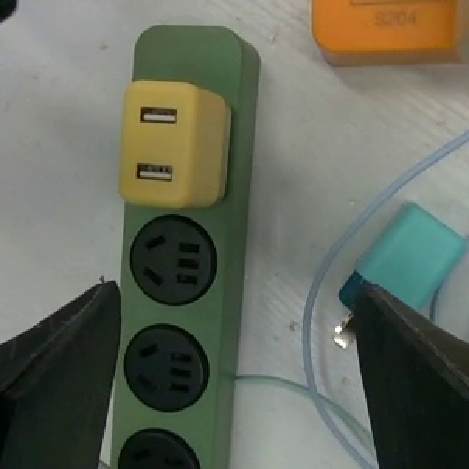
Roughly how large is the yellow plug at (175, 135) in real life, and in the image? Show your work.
Real size ≈ 3.9 cm
Opposite edges: (170, 209), (179, 83)
Size in the image = √((179 − 170)² + (209 − 83)²) = 126 px
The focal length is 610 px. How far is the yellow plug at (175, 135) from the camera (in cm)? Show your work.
Depth = focal length × real size / size in the image = 610 × 3.9 / 126 = 18.9 cm
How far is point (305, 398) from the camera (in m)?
0.270
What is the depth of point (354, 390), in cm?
26.4
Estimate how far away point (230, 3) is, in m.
0.261
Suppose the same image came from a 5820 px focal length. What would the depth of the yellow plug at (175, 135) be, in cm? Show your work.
Depth = focal length × real size / size in the image = 5820 × 3.9 / 126 = 180.1 cm
